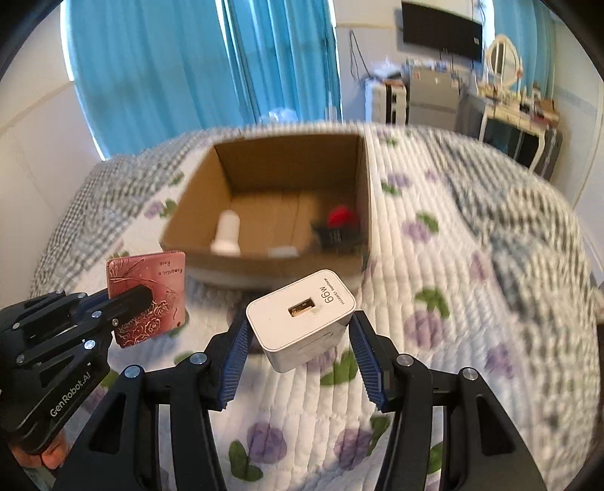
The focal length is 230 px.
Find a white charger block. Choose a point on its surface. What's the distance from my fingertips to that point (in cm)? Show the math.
Where the fingertips would meet: at (303, 318), depth ≈ 12.9 cm
White charger block: at (302, 319), depth ≈ 10.0 cm
Ahead = object depth - fingertip depth = 10.0 - 12.9 = -2.9 cm
Right of the fingertips ≈ 0.0 cm
Down from the fingertips ≈ -0.8 cm
Total distance = sqrt(ahead^2 + right^2 + down^2) = sqrt((-2.9)^2 + 0.0^2 + (-0.8)^2) = 3.0 cm
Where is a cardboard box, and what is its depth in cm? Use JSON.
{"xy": [284, 183], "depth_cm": 36.9}
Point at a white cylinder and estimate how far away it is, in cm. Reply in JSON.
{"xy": [225, 244], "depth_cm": 29.5}
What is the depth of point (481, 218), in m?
0.28
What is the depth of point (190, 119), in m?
1.24
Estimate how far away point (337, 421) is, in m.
0.18
